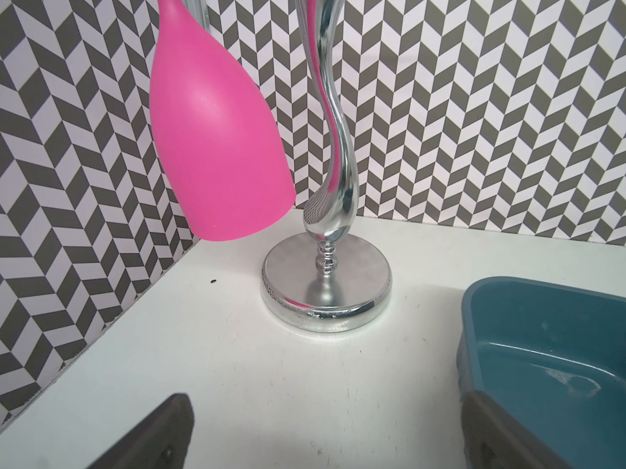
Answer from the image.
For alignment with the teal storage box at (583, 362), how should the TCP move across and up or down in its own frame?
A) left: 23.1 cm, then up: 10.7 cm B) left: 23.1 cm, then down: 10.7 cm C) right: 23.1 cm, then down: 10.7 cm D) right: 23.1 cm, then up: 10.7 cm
C
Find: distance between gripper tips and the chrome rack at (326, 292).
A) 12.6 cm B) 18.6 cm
B
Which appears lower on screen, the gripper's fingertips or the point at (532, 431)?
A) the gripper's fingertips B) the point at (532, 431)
B
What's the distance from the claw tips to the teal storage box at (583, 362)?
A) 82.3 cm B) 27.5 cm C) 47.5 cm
B
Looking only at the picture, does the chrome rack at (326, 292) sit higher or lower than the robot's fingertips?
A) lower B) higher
B
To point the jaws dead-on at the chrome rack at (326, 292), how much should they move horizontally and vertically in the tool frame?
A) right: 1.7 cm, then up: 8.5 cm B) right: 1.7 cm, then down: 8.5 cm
B
